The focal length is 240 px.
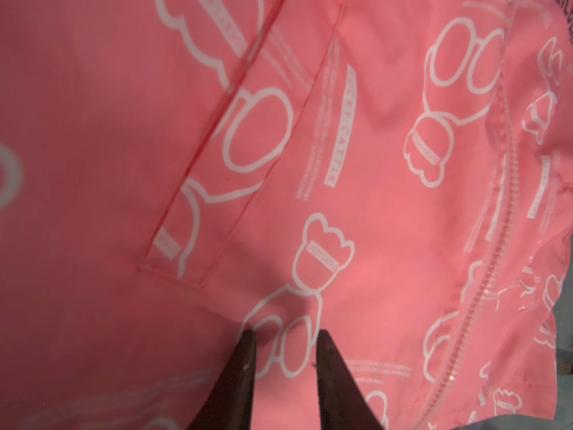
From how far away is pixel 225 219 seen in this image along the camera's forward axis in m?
0.073

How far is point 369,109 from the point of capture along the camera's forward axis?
0.091 metres

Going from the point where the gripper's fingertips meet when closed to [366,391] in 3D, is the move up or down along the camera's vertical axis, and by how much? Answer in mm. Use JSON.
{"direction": "down", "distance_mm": 33}

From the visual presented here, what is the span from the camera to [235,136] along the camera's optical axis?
7.1 cm

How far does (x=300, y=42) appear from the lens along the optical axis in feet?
0.248

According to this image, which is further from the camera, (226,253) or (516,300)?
(516,300)

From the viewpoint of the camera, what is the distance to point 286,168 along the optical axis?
8.0 centimetres

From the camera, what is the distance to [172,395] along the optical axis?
0.236 ft

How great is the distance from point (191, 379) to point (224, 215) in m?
0.049

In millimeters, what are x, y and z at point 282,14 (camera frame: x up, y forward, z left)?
(57, 72, 1)

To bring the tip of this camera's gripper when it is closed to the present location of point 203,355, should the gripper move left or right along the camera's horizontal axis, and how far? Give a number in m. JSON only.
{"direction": "left", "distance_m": 0.024}

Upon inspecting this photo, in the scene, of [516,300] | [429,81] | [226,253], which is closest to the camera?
[226,253]

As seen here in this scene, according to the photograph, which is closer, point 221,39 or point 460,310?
point 221,39

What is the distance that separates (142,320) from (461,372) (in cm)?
18.7

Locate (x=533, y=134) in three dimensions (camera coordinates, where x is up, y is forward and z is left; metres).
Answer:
(0.048, 0.155, -0.157)

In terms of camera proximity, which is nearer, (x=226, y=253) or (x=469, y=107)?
(x=226, y=253)

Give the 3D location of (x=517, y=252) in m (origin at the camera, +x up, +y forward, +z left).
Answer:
(-0.023, 0.162, -0.152)

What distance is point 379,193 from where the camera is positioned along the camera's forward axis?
10.2 cm

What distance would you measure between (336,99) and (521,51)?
0.140 metres

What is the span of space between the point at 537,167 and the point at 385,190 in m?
0.130

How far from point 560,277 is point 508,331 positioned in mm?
80

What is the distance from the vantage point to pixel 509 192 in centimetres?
14.5

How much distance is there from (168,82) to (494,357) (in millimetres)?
258

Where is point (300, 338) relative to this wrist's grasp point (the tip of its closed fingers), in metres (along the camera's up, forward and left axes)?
(0.003, -0.002, -0.007)

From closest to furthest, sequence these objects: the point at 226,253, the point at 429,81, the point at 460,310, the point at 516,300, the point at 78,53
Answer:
the point at 78,53, the point at 226,253, the point at 429,81, the point at 460,310, the point at 516,300

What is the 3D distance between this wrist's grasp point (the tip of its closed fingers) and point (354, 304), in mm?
37

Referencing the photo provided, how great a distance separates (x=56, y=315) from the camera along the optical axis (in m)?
0.054
